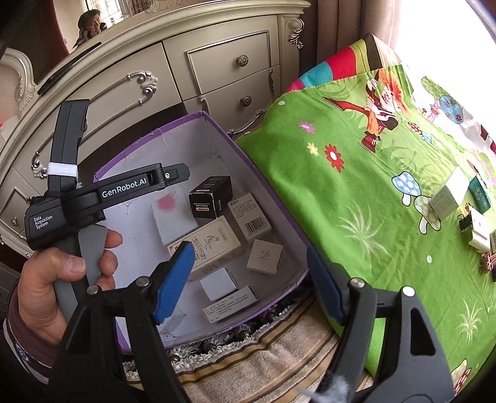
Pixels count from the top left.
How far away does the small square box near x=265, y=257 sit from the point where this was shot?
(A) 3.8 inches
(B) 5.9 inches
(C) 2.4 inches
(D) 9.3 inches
D
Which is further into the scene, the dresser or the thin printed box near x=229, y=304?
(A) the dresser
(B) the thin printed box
A
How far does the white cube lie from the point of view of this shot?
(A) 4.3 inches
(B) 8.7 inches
B
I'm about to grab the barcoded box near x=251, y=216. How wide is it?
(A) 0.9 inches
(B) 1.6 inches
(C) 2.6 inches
B
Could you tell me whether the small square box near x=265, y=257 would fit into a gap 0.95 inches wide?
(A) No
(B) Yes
A
